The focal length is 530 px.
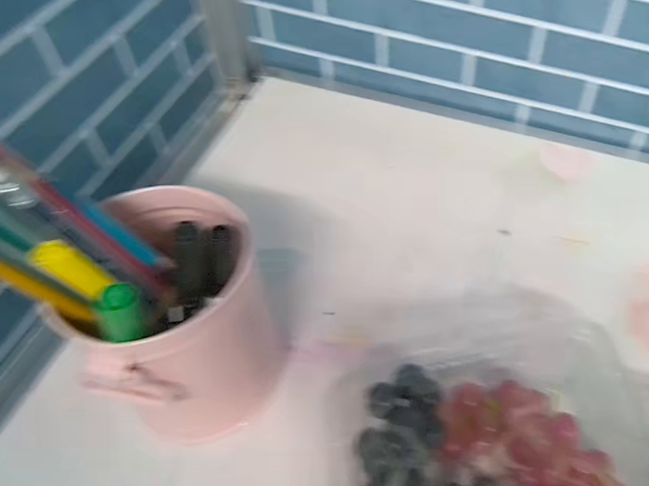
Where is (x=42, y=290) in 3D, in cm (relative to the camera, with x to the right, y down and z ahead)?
(-12.0, 1.9, 28.8)

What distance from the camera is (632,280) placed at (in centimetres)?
37.8

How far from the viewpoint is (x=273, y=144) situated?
508 millimetres

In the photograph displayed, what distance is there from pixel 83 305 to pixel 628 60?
1.378 feet

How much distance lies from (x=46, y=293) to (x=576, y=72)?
1.322 ft

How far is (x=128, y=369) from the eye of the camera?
298 mm

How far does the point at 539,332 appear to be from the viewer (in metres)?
0.363

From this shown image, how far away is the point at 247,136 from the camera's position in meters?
0.517

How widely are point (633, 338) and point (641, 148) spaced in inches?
8.12

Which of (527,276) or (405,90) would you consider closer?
(527,276)

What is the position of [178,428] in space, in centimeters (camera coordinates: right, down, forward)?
(-7.7, 10.0, 34.7)

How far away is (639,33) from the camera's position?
1.251 feet

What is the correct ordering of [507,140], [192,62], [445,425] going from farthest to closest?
[192,62] → [507,140] → [445,425]

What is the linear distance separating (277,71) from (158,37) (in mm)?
106

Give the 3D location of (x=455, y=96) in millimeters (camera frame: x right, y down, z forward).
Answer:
(127, -132, 492)

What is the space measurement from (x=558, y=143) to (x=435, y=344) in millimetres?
243

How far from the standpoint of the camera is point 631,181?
438mm

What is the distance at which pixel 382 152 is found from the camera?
1.608 feet

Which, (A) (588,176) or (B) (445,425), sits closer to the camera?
(B) (445,425)

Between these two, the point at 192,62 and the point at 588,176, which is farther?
the point at 192,62

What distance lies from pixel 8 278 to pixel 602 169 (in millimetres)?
434

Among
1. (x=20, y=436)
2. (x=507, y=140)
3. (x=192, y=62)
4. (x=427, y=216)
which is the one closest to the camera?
(x=20, y=436)

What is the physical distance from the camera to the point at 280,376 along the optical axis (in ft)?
1.227
